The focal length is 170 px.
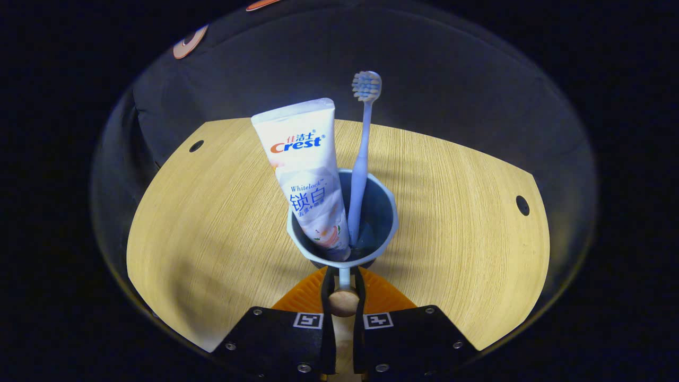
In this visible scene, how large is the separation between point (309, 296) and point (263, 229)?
17.5cm

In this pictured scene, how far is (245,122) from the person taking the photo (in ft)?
1.366

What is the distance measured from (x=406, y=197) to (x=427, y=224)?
0.195ft

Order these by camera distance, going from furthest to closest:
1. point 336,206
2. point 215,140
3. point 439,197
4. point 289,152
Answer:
point 215,140
point 439,197
point 336,206
point 289,152

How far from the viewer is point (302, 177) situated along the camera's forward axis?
0.092m

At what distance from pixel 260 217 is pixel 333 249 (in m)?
0.156

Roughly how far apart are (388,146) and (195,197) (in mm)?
434

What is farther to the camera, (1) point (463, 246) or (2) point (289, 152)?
(1) point (463, 246)

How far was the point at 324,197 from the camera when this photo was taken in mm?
109

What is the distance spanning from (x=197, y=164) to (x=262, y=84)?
294 mm

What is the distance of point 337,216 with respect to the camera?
0.131 metres

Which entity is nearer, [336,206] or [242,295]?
[336,206]

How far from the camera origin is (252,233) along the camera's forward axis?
230 millimetres

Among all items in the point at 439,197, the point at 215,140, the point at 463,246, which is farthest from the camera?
the point at 215,140

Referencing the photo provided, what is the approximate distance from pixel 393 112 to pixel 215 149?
46.3cm

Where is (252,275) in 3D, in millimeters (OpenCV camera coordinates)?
(-123, 127, 192)

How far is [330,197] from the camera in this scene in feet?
0.374

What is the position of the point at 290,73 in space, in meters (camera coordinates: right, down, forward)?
(-0.097, -0.273, 0.241)

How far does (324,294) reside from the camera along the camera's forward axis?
3.58 inches

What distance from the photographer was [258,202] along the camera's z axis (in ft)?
0.857

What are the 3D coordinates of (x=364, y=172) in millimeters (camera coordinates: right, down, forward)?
(19, -21, 132)

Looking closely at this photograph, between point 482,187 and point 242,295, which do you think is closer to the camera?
point 242,295

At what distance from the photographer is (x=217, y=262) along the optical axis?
0.654 ft
